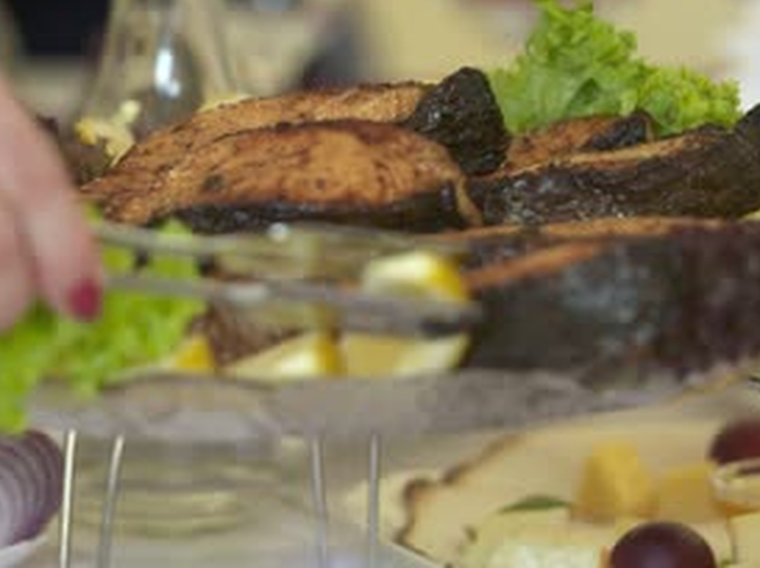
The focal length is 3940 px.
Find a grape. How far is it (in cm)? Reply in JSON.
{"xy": [747, 441], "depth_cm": 134.6}
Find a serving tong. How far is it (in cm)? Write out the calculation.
Pixel: (296, 277)
Edge pixels: (96, 238), (474, 304)
Apparent size = √((474 − 96)² + (304 − 238)²) = 384 px
Physical size ≈ 9.3 cm
Depth = focal length × physical size ÷ apparent size = 3940 × 9.3 ÷ 384 = 95.4 cm
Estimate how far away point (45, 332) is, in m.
0.915
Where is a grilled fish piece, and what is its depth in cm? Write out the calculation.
Pixel: (371, 104)
Edge pixels: (82, 193), (494, 104)
Apparent size = √((494 − 82)² + (193 − 104)²) = 422 px
Physical size ≈ 12.2 cm
Depth = focal length × physical size ÷ apparent size = 3940 × 12.2 ÷ 422 = 113.9 cm
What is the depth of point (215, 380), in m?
0.964
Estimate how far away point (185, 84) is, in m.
1.455
